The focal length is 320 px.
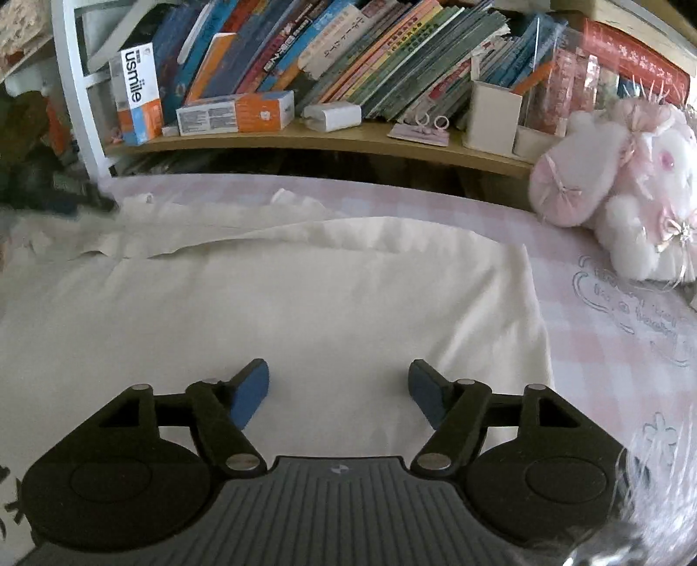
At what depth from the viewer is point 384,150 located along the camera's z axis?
317 millimetres

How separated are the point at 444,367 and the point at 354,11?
37.4 cm

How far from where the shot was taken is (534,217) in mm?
281

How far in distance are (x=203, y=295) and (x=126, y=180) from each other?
309 mm

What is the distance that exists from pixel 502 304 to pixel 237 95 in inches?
14.91

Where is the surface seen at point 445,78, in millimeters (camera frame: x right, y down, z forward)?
(122, -241, 297)

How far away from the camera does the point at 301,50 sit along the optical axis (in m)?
0.310

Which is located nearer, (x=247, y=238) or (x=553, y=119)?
(x=247, y=238)

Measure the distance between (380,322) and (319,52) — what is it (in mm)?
332

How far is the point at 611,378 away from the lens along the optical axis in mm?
153

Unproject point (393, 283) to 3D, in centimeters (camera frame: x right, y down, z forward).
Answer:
(3.6, -0.5, 20.9)

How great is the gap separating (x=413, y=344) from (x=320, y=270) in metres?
0.078

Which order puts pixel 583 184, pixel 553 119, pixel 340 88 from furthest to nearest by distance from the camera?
pixel 340 88
pixel 553 119
pixel 583 184

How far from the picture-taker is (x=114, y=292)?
0.213 metres

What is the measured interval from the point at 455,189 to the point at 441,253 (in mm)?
253

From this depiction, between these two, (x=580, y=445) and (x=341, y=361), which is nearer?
(x=580, y=445)

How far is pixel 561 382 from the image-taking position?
0.157m

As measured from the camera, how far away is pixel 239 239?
0.235m

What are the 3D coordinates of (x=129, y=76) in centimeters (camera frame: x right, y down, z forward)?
(-27.1, -27.9, 28.8)

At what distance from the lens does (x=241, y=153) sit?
483 mm

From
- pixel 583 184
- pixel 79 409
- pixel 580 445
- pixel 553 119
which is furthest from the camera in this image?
pixel 553 119

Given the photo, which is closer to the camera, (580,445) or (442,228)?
(580,445)

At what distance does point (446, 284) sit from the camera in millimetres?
210
